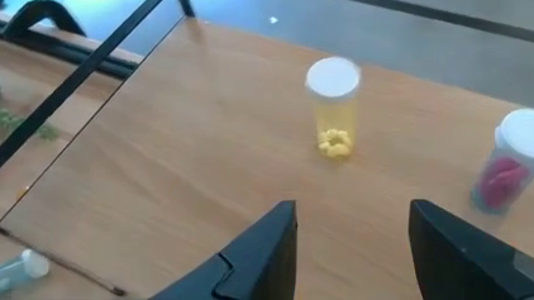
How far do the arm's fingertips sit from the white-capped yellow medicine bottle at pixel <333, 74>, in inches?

It measures 4.3 in.

